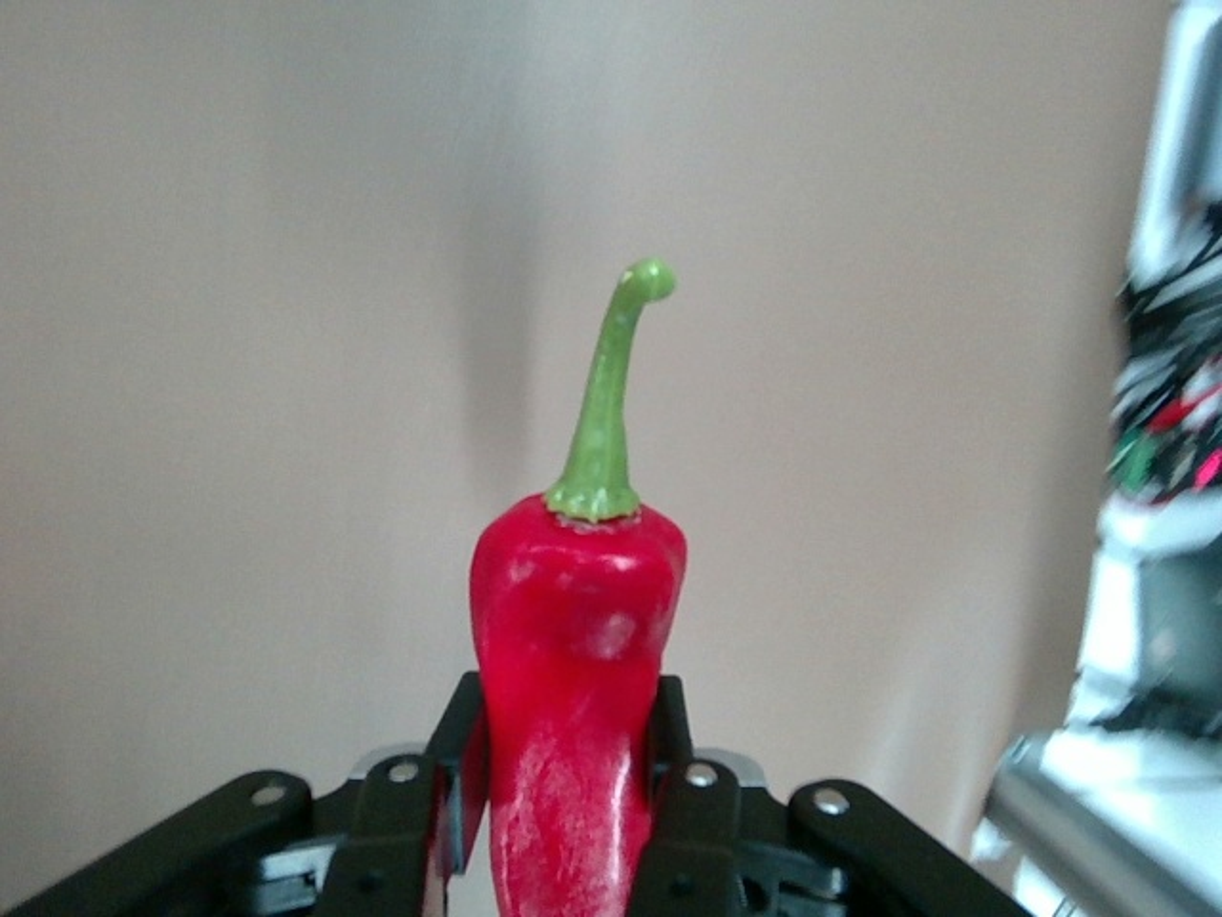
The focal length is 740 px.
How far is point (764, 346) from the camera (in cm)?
36.8
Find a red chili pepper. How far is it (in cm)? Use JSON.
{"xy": [571, 707], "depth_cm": 13.4}
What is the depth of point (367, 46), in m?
0.316
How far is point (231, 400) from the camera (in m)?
0.329
